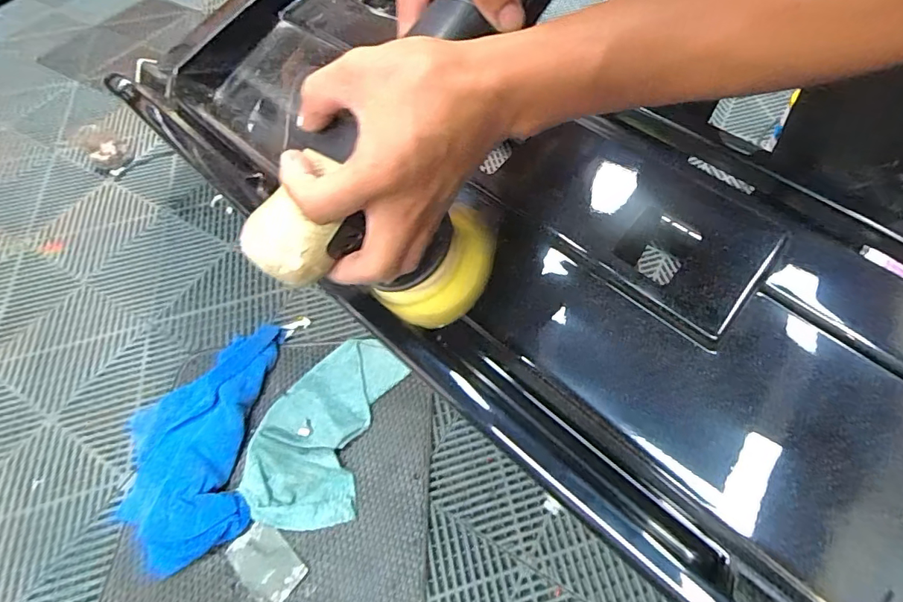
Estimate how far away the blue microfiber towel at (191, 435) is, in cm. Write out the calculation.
Endpoints: (281, 328), (150, 576)
Real size ≈ 43.8 cm
Size in the image = √((281 − 150)² + (576 − 328)²) = 280 px
Focal length ≈ 490 px
Distance from the camera = focal length × real size ÷ size in the image = 490 × 43.8 ÷ 280 = 76.7 cm
